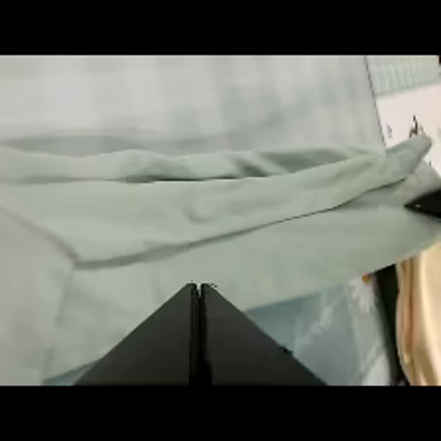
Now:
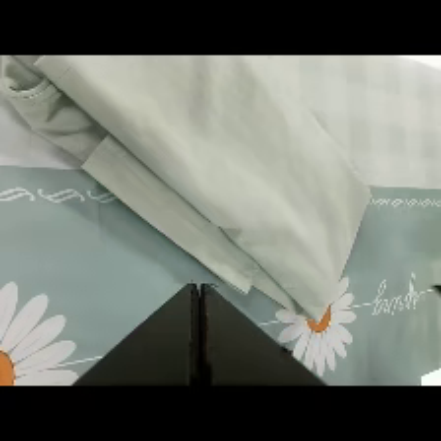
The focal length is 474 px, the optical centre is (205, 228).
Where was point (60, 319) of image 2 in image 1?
out of view
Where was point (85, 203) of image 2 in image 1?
out of view
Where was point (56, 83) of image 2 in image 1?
out of view
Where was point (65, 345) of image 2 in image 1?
out of view
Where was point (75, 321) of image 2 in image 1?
out of view
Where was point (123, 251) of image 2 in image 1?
out of view
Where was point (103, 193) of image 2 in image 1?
out of view
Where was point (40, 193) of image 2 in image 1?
out of view
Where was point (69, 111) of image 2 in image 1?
out of view
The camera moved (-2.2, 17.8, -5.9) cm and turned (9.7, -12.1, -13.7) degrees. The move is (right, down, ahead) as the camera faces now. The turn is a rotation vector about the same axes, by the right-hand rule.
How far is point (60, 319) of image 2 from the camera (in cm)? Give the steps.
Match in image 1: out of view, so can't triangulate
Depth by eye: about 31.8 cm
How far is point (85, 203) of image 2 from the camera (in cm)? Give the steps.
Match in image 1: out of view, so can't triangulate
Depth by eye: about 33.7 cm
